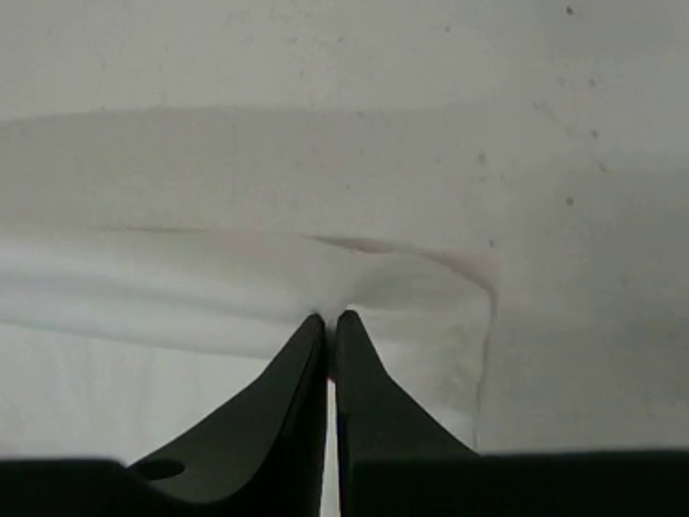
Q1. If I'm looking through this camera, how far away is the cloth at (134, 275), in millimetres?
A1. 289 mm

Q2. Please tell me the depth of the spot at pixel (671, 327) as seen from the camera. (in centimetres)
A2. 17.0 cm

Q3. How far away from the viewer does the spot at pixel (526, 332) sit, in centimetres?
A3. 19.4 cm

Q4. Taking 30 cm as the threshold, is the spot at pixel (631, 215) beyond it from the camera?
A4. no

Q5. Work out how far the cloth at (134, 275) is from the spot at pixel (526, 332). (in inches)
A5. 6.4 in

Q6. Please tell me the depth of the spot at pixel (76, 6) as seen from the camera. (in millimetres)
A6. 303 mm

